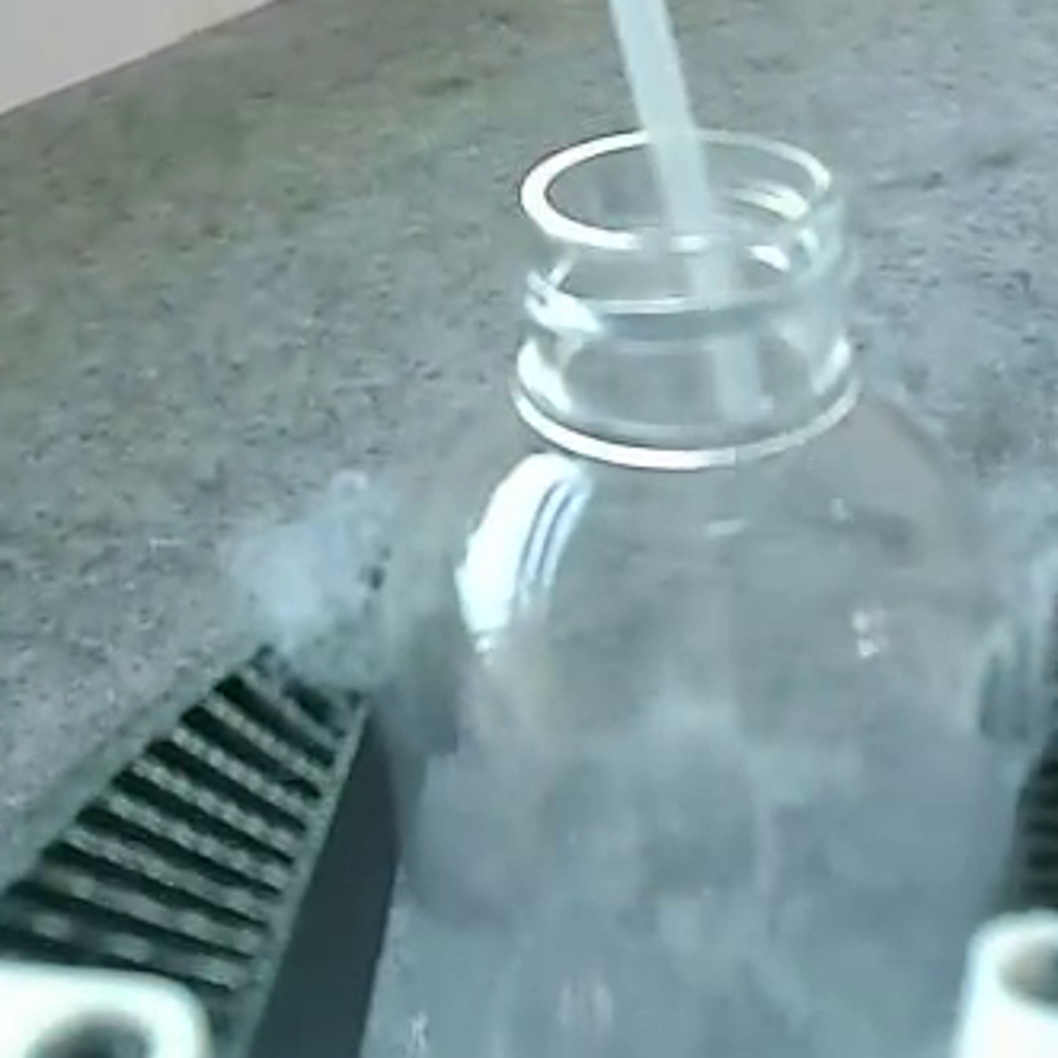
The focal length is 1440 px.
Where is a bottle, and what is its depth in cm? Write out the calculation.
Position in the image: (714, 704)
Edges: (388, 623), (1027, 623)
Span in the image = 1027 - 388 = 639 px
True span ≈ 4.8 cm
Distance = focal length × true span / span in the image = 1440 × 4.8 / 639 = 10.8 cm
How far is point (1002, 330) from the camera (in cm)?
37.8
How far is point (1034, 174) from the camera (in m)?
0.45
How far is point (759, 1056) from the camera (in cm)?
10.9
